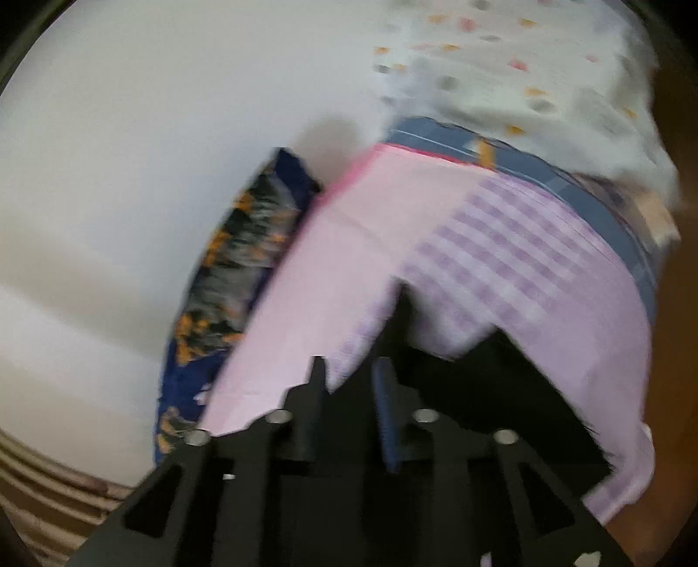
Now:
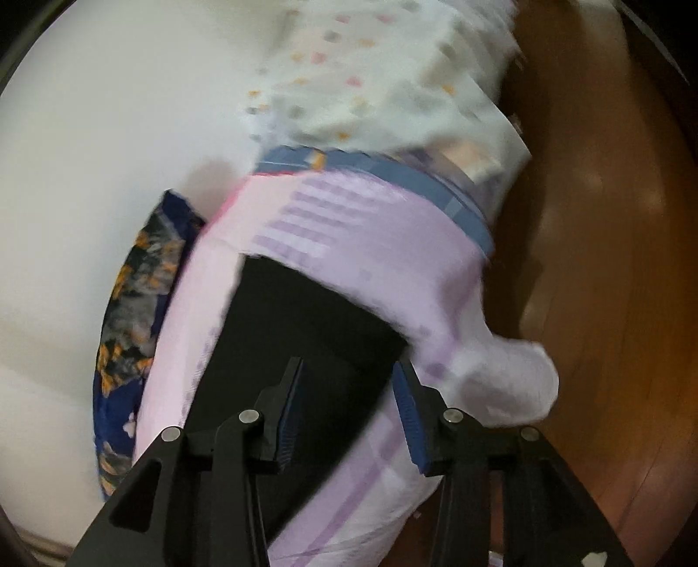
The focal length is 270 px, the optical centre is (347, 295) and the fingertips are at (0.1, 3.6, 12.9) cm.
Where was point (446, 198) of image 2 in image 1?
[633, 260]
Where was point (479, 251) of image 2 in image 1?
[650, 333]
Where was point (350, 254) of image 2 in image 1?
[574, 335]
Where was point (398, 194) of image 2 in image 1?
[595, 241]
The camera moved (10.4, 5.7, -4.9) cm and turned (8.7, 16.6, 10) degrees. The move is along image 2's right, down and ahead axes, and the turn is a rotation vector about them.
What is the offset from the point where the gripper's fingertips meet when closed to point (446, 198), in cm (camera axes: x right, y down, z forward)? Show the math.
In image 1: (633, 260)
Lens distortion: too large to triangulate
Estimated depth ≈ 26.0 cm
Right of the camera ≈ 10.6 cm
Down from the camera ≈ -10.4 cm
From the fingertips = (right, down, depth) - fingertips = (10.6, -10.4, 26.0) - (0.1, 3.6, 12.9) = (10.5, -14.0, 13.1) cm
If I closed now, would that point be between the fingertips? no
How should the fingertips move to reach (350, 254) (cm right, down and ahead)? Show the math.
In image 1: (574, 335)
Lens distortion: too large to triangulate
Estimated depth ≈ 20.4 cm
Right of the camera = (x - centre x) · depth / focal length = (350 - 347) · 20.4 / 270 = 0.2 cm
Down from the camera = (y - centre y) · depth / focal length = (254 - 295) · 20.4 / 270 = -3.1 cm
From the fingertips = (right, down, depth) - fingertips = (0.2, -3.1, 20.4) - (0.1, 3.6, 12.9) = (0.1, -6.7, 7.5) cm
If I closed now, would that point be between the fingertips? no
